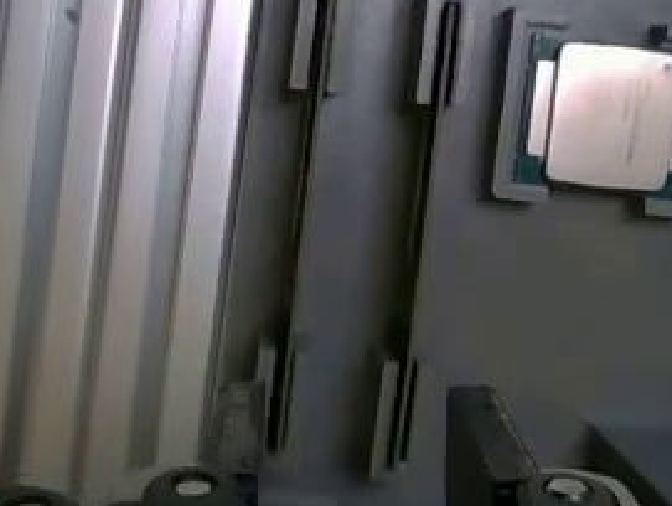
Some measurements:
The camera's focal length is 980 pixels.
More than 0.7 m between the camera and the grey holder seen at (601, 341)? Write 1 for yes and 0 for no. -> 0
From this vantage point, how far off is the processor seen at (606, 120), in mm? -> 293 mm.
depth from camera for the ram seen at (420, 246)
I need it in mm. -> 301 mm.
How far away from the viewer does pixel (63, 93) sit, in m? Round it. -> 0.30 m.
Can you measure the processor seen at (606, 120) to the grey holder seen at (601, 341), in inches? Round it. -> 3 in.
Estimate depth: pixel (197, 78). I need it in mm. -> 302 mm.
